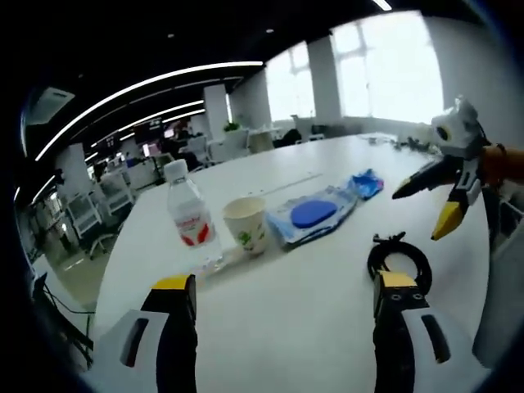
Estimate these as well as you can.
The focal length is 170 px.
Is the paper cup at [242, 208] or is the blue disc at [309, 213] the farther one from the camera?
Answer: The blue disc, by depth.
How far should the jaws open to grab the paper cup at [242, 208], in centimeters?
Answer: 5.5 centimeters
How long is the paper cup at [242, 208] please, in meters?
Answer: I'd say 0.093 meters.
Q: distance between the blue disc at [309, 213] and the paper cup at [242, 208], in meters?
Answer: Just about 0.141 meters.
